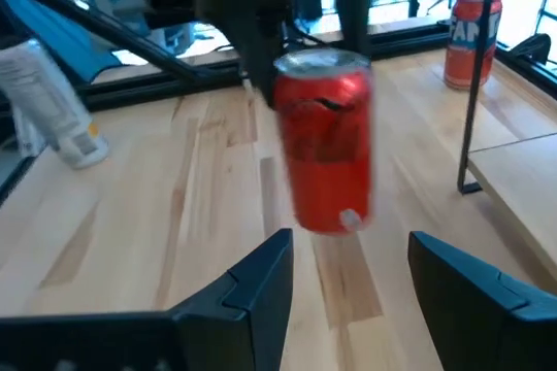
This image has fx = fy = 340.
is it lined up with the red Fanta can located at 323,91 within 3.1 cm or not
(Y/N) N
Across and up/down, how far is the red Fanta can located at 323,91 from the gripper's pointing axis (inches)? 0.5 in to the left and 1.6 in up
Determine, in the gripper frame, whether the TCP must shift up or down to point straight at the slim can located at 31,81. up
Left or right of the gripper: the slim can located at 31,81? left
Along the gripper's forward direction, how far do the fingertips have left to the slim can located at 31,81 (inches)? 11.2 in
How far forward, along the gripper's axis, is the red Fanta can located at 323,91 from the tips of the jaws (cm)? 10.4 cm
